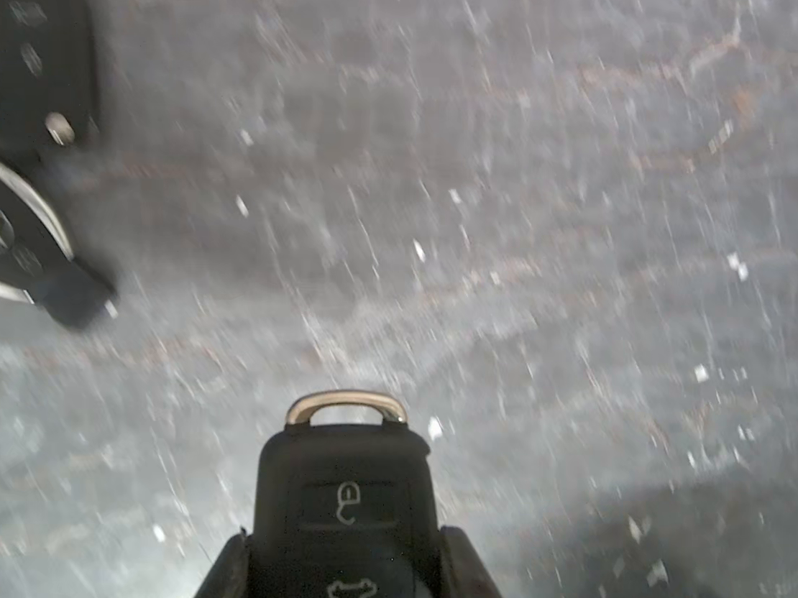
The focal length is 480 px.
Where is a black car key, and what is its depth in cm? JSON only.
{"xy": [344, 537], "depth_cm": 8.2}
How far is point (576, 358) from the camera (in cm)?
21.5
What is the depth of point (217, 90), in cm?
17.9
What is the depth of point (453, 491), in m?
0.203
